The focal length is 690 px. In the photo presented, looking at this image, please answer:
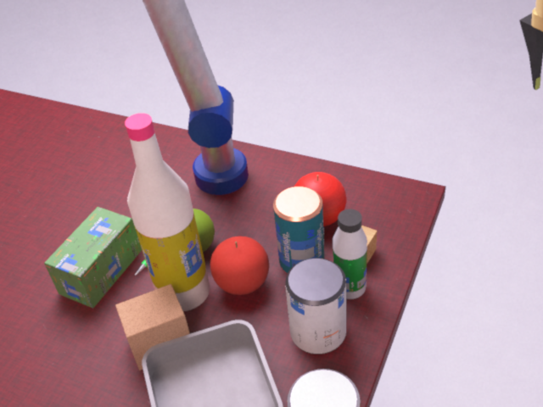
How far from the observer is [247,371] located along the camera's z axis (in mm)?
872

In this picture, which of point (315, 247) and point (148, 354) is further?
point (315, 247)

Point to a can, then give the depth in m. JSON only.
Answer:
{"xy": [299, 226], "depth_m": 0.902}

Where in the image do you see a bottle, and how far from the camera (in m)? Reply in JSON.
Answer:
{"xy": [351, 252], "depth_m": 0.878}

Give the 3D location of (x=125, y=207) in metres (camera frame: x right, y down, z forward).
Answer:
(-0.235, 0.006, 1.112)

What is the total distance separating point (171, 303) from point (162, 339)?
4.7 cm

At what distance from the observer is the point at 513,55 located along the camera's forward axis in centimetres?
271.9

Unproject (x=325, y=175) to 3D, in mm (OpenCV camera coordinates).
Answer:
(80, -41, 1017)

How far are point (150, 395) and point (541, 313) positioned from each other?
4.399 ft

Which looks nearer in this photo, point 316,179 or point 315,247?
point 315,247

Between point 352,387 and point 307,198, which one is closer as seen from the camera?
point 352,387

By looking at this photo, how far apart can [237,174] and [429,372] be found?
91.5 centimetres

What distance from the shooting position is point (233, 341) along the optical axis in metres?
0.91

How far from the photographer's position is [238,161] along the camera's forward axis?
111.8 centimetres

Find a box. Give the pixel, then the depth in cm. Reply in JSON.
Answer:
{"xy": [152, 320], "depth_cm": 85.3}

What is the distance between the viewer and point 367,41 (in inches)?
113.07

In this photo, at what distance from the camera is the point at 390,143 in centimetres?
238.8

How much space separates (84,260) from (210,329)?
8.10 inches

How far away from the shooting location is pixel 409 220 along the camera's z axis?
1043mm

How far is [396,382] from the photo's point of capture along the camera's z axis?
1720 mm
